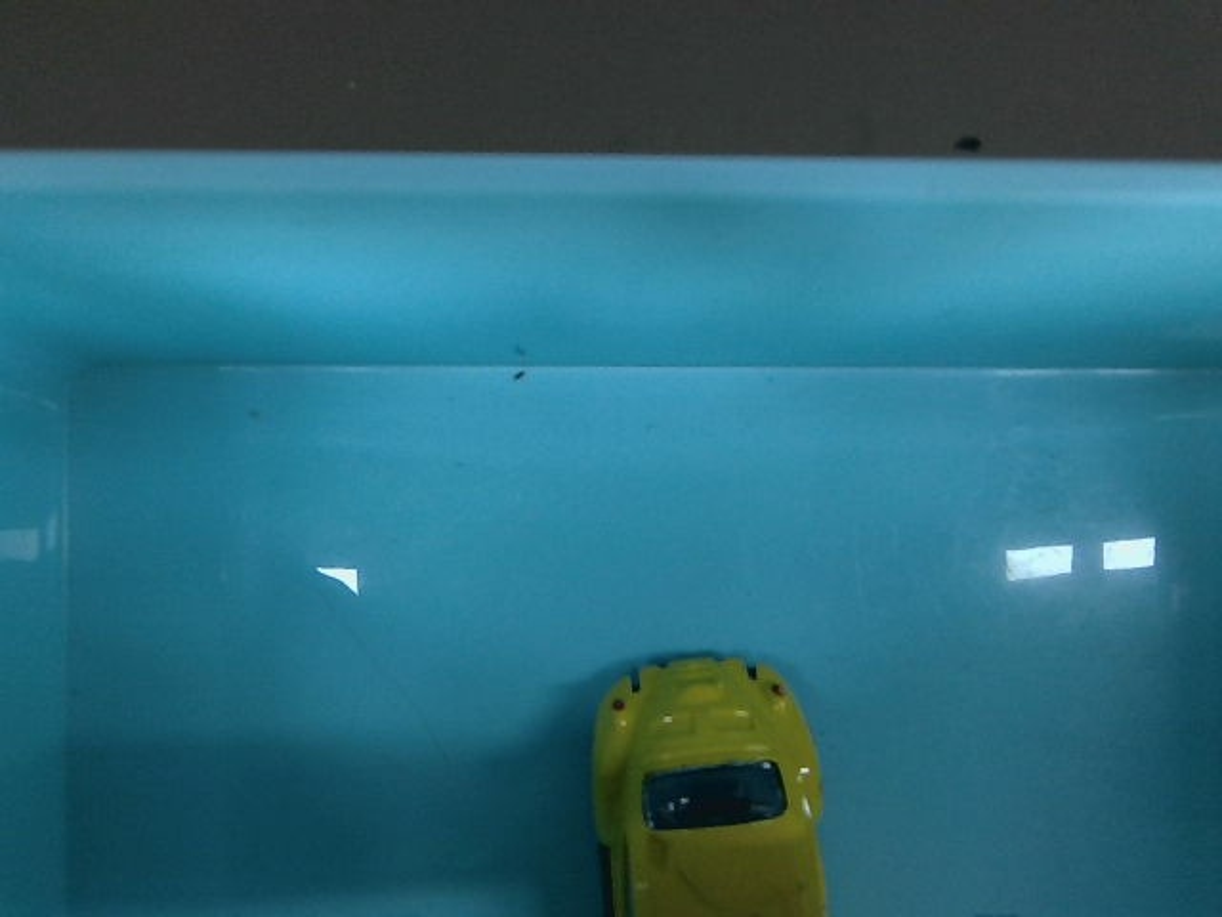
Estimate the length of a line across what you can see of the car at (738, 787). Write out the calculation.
Physical span ~ 4.4 cm
Opposite edges: (595, 793), (820, 784)
Span in the image = sqrt((820 - 595)**2 + (793 - 784)**2) = 225 px
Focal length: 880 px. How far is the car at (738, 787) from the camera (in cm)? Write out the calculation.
Distance from the camera = focal length * physical span / span in the image = 880 * 4.4 / 225 = 17.2 cm
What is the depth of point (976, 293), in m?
0.14
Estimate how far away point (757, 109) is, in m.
0.20
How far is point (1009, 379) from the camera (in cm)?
20.1
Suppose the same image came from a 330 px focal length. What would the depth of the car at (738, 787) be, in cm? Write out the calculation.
Distance from the camera = focal length * physical span / span in the image = 330 * 4.4 / 225 = 6.5 cm
